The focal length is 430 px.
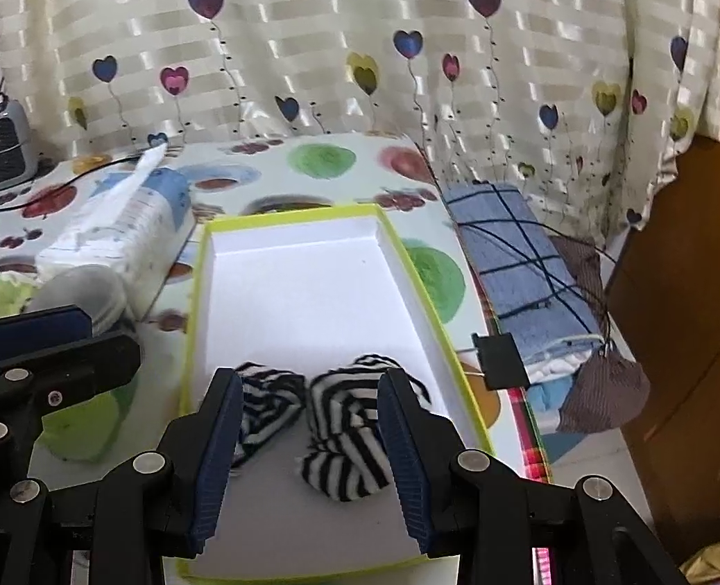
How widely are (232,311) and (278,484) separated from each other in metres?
0.142

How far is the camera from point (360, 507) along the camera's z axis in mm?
202

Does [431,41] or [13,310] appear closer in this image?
[13,310]

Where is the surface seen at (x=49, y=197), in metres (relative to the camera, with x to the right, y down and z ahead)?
(-0.410, -0.125, 0.450)

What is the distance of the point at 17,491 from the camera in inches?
2.23

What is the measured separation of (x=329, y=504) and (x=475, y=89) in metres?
0.697

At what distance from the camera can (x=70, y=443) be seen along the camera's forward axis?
0.605 feet

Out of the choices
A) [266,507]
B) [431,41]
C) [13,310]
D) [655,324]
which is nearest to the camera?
[266,507]

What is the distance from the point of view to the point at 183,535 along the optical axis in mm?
63

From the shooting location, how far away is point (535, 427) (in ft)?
0.804

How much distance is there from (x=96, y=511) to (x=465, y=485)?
70 millimetres

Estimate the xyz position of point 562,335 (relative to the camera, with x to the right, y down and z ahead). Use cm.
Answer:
(28.9, 6.2, 55.9)

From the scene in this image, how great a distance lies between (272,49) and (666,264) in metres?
0.899

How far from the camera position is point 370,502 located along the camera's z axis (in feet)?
0.668

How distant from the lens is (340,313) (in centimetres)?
31.1

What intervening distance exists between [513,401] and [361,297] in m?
0.138

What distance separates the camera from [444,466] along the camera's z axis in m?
0.083

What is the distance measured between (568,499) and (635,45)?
0.866 m

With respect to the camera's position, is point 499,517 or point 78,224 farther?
point 78,224

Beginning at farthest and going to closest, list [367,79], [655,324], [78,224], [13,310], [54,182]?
[655,324] → [367,79] → [54,182] → [78,224] → [13,310]

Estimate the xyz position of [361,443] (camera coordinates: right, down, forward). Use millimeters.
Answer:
(2, 70, 189)

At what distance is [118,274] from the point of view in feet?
0.838

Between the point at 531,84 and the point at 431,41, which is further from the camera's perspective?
the point at 531,84
